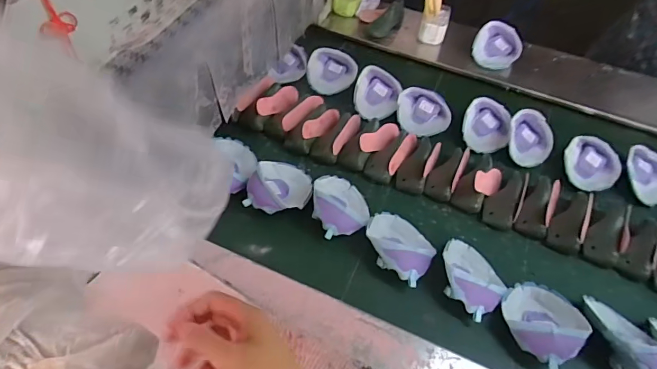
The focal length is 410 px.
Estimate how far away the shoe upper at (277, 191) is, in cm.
87.5
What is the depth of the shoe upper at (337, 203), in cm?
85.5
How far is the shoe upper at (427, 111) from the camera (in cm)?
104.3
